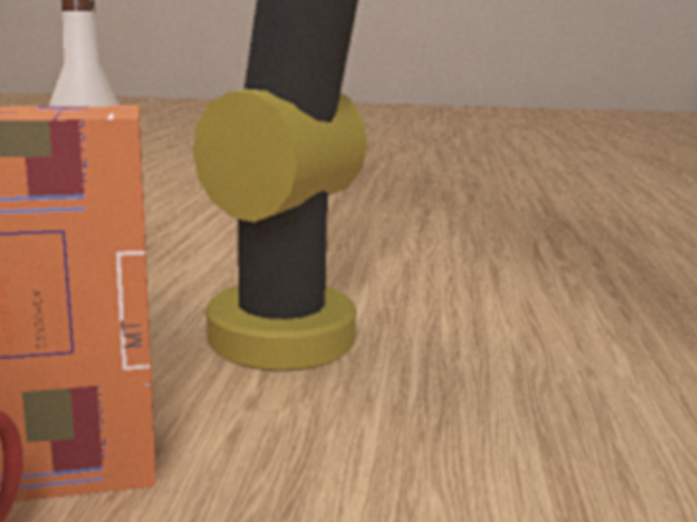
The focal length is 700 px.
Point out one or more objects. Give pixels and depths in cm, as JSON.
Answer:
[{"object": "box", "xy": [0, 277], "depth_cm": 35.8}]

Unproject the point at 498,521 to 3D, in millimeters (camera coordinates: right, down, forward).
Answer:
(83, 146, 413)

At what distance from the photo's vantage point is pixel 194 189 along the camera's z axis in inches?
48.18

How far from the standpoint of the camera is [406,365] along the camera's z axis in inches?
23.42

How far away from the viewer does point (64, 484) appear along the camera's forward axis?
404 mm

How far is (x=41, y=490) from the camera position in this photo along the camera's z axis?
0.401 m

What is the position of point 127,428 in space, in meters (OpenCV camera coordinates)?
(-0.130, 0.098, 0.405)

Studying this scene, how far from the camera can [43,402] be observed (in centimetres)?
38.5

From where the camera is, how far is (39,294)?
366 millimetres

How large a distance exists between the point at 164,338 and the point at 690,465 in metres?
0.414

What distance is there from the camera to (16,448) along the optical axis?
0.354 metres

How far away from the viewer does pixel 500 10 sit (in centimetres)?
274.3
